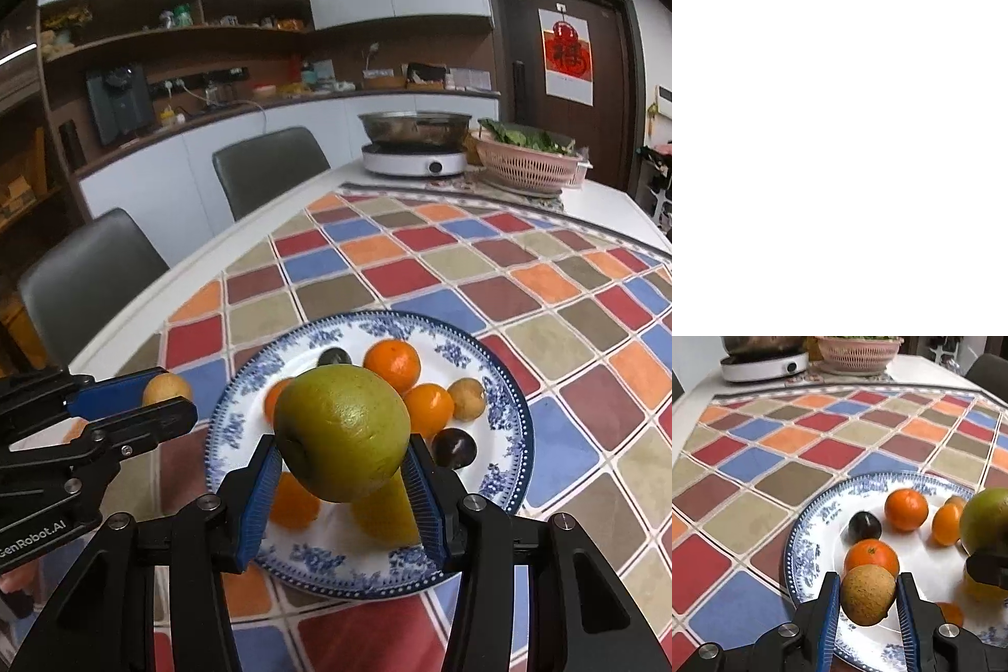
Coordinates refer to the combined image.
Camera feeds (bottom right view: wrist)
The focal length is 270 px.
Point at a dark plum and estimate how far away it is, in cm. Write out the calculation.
Pixel: (866, 525)
Edge pixels: (848, 528), (880, 523)
Span in pixels = √((880 − 848)² + (528 − 523)²) = 32 px
Actual span ≈ 2.8 cm
Depth = focal length × actual span / span in pixels = 270 × 2.8 / 32 = 23.6 cm
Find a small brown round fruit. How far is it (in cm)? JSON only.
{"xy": [868, 594], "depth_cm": 10.3}
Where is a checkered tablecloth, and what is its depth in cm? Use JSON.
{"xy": [766, 460], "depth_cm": 32.7}
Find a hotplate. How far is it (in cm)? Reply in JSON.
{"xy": [764, 355], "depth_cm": 55.5}
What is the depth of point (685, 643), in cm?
14.9
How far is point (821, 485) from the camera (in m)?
0.29
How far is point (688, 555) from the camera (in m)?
0.21
